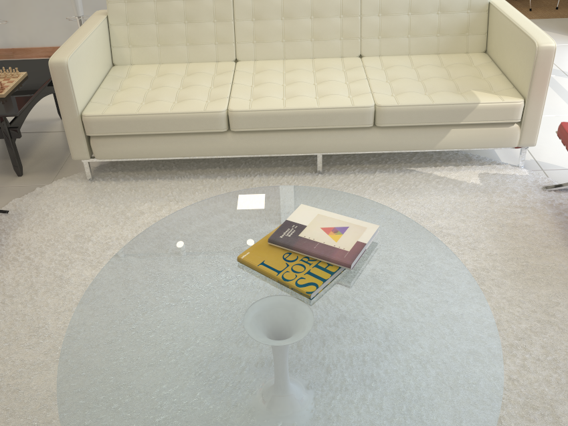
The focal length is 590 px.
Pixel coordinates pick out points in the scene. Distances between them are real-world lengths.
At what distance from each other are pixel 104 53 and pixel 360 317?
252cm

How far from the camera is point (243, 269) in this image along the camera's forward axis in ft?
6.78

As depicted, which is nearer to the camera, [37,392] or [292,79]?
[37,392]

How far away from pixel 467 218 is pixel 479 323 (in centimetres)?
123

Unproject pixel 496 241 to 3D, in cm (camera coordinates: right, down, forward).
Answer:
(100, 13, 280)

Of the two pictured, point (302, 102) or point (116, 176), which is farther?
point (116, 176)

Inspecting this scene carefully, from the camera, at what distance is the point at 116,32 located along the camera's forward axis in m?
3.64

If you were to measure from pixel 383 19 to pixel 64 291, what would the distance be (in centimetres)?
242

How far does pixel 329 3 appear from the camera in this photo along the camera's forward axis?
3.58 metres

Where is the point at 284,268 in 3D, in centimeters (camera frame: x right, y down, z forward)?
(0, 19, 202)

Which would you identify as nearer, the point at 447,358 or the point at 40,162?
the point at 447,358

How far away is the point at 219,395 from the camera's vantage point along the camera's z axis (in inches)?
64.2

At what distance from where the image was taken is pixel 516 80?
320cm

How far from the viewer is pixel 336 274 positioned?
201 centimetres

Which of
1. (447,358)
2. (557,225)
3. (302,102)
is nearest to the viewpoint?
(447,358)

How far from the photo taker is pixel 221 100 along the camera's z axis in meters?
3.21

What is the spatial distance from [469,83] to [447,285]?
1.70 m

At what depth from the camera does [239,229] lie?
2.27m

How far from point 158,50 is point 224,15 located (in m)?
0.47

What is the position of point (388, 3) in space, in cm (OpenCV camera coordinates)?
(64, -128, 357)

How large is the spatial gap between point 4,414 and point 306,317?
1.13m

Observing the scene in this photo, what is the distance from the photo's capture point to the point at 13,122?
3.39 m

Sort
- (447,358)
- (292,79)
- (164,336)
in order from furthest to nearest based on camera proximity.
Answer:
(292,79), (164,336), (447,358)
